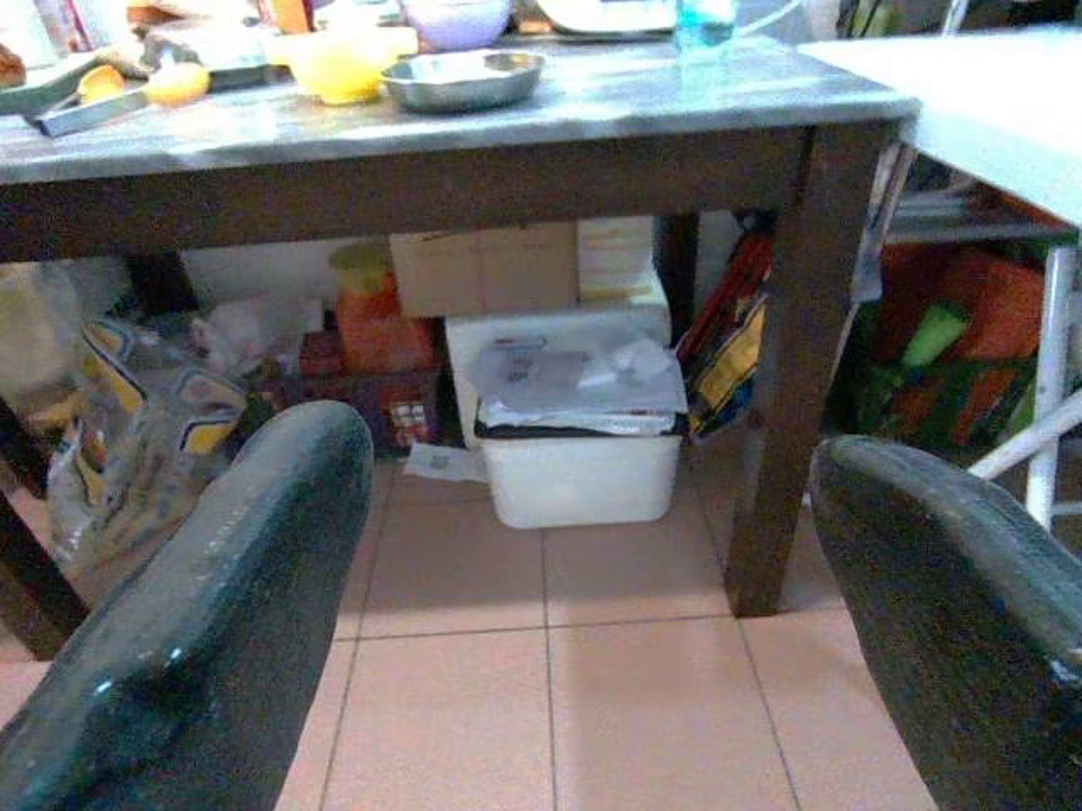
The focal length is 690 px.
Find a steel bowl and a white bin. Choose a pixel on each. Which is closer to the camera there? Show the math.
Steel bowl: at (479, 80), depth ≈ 57.5 cm
White bin: at (543, 499), depth ≈ 112.4 cm
Depths: 57.5 < 112.4
Closer: steel bowl
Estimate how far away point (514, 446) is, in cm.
104.1
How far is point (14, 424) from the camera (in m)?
1.217
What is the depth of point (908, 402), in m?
1.166
